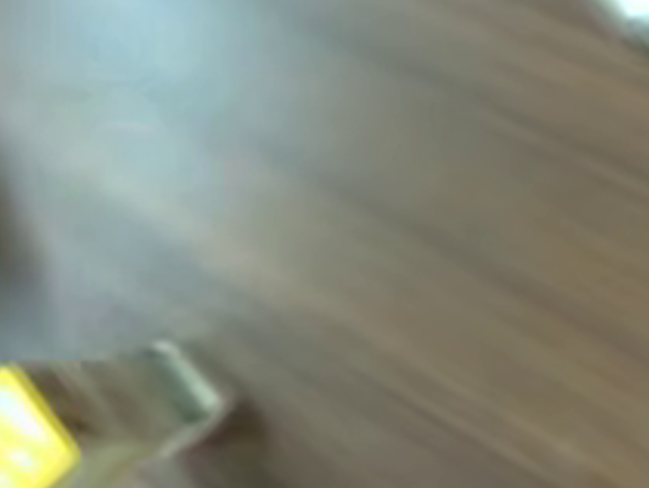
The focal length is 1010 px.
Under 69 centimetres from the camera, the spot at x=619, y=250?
Yes.
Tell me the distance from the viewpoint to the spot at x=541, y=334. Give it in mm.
Approximately 369 millimetres.
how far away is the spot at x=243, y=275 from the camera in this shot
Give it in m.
I'd estimate 0.389 metres.
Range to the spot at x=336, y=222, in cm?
That's 38.4 centimetres.
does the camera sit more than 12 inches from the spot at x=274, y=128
Yes.
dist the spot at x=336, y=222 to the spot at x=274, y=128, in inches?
Around 1.7 inches.
